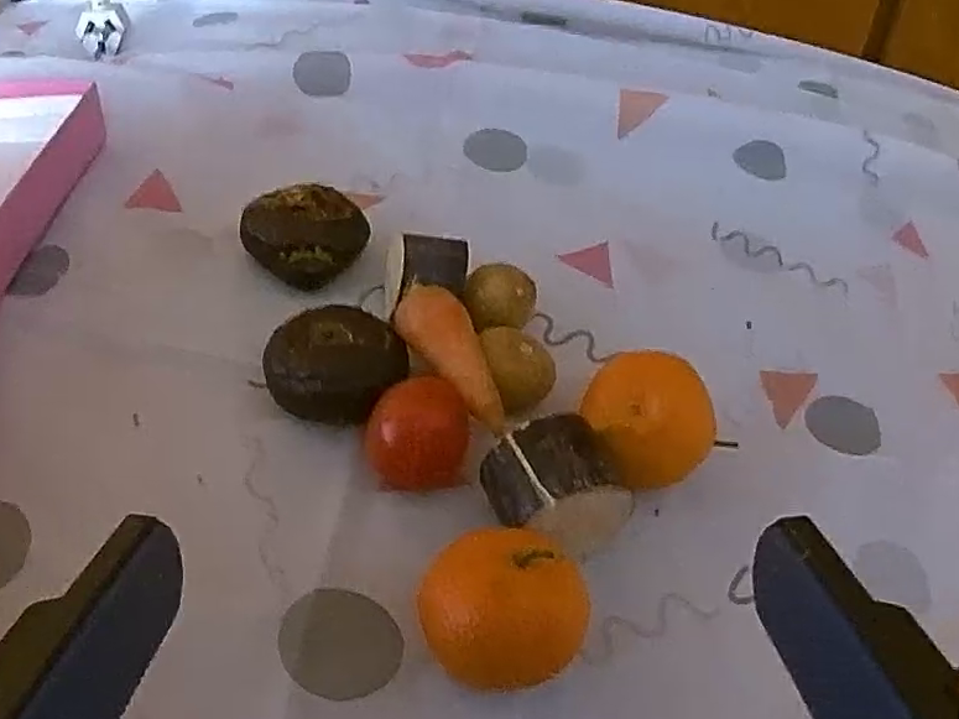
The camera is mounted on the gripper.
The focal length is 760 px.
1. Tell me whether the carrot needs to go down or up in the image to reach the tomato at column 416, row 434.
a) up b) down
b
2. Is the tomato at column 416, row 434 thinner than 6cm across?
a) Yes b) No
a
